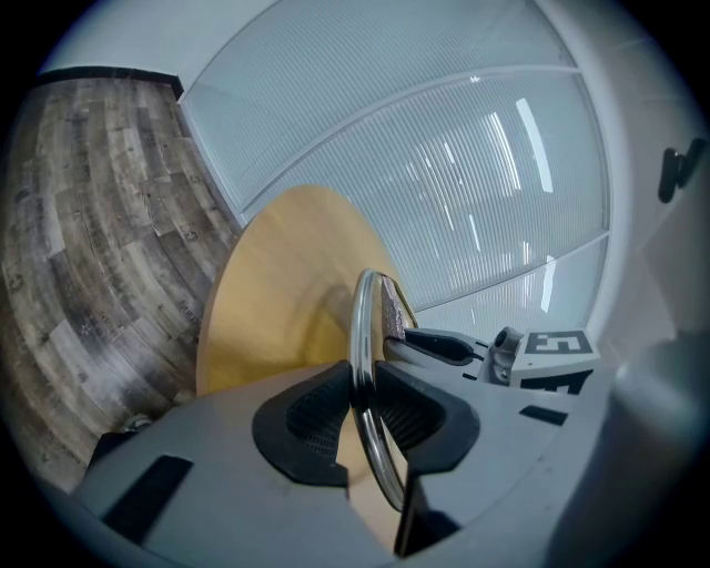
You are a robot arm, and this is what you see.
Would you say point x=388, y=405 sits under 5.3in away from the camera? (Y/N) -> Y
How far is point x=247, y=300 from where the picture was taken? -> 114mm
